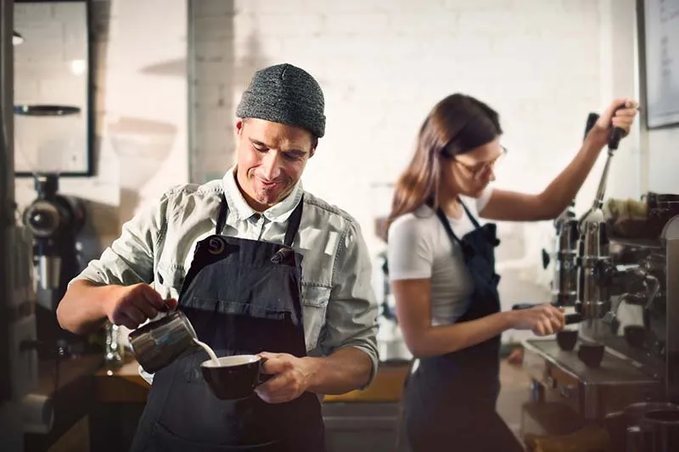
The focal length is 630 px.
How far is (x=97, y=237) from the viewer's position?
4.75 feet

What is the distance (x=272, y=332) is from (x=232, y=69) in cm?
59

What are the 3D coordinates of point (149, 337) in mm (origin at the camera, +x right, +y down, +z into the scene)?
(-350, 205, 1168)

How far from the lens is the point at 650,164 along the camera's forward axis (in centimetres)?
141

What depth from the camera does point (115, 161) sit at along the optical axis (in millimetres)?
1452

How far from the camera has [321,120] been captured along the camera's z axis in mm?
1301

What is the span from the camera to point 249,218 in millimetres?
1317

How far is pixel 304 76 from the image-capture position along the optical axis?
50.8 inches

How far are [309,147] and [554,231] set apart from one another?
581mm

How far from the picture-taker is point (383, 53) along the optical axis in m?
1.41

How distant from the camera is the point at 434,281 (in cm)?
136

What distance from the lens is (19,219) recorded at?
148 centimetres

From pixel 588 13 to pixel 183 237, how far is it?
39.6 inches

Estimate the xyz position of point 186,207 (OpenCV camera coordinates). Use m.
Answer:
(-0.32, -0.04, 1.34)

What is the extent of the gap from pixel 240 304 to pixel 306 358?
0.58 ft

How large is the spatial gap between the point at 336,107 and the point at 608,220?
0.65 m

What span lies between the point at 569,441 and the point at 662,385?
24 centimetres

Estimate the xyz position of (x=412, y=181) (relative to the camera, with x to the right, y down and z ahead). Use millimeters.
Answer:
(161, -97, 1390)
